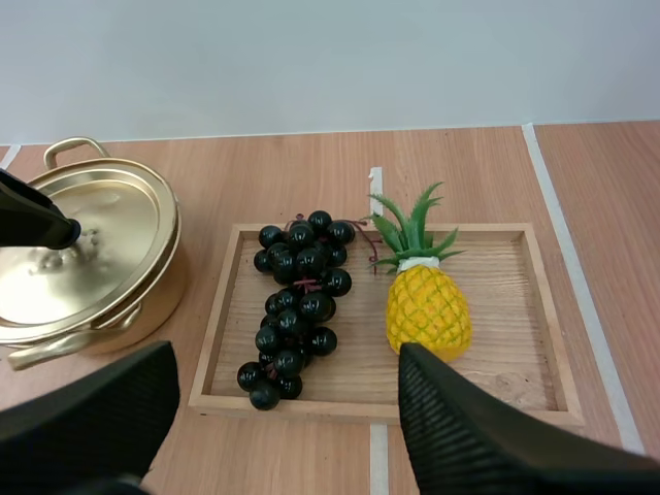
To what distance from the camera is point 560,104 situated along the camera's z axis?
1.345ft

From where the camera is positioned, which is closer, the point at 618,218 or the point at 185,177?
the point at 618,218

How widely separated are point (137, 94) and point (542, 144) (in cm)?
43.2

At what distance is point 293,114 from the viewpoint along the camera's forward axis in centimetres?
43.9

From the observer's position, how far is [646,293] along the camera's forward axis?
315mm

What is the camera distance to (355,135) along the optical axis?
1.470ft

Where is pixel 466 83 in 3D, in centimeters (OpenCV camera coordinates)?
(13.3, -16.8, 39.5)

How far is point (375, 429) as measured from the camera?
0.915 feet

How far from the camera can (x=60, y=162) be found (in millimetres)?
473

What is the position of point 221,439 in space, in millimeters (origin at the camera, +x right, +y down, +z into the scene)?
(-80, 135, 285)

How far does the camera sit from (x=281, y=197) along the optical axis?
16.08 inches

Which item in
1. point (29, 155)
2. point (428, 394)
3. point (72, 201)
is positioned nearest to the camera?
point (428, 394)

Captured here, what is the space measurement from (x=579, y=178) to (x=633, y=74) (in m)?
0.110

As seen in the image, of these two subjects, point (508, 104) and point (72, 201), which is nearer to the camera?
point (72, 201)

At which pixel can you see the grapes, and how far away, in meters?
[300,299], 0.272 meters

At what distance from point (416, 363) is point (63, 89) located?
1.606 ft

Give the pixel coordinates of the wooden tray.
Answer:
(505, 310)

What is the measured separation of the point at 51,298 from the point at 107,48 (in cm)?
25.1

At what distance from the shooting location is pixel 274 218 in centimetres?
39.4
